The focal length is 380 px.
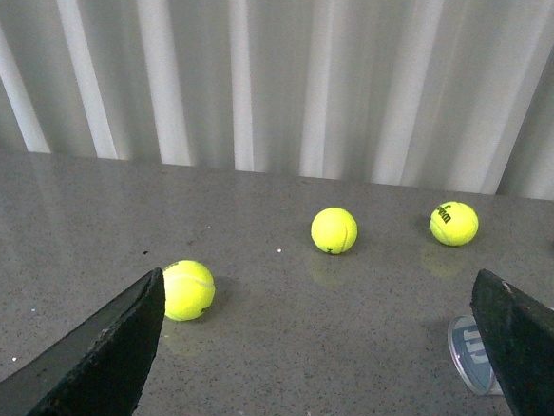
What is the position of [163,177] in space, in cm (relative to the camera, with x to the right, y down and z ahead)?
(-22.0, -5.9, 73.9)

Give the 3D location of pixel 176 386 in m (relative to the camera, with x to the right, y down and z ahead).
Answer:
(-0.098, 0.173, 0.369)

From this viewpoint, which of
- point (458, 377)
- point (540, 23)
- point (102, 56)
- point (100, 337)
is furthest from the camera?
point (102, 56)

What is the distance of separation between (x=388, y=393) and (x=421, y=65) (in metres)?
0.508

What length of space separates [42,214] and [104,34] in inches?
13.13

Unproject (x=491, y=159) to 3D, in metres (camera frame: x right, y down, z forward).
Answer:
(0.398, -0.090, 0.694)

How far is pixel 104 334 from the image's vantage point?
73 millimetres

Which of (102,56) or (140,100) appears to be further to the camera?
(140,100)

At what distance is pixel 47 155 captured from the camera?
2.618 ft

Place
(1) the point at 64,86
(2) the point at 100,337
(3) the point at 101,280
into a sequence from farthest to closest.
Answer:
1. (1) the point at 64,86
2. (3) the point at 101,280
3. (2) the point at 100,337

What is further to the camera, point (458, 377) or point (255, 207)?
point (255, 207)

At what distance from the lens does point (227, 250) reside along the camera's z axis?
1.808 ft

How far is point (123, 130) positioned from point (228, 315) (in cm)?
51.1

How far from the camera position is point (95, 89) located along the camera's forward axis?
0.713 meters

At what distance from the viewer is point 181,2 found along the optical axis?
622 millimetres

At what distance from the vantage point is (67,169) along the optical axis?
74.8 centimetres

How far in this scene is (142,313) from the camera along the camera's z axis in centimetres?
8.5

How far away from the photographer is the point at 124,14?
65.4 centimetres

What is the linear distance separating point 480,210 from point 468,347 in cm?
35.2

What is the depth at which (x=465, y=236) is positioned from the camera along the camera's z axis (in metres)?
0.563

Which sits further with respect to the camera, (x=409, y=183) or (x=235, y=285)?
(x=409, y=183)

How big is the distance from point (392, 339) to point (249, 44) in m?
0.505

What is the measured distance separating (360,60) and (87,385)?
0.668 m
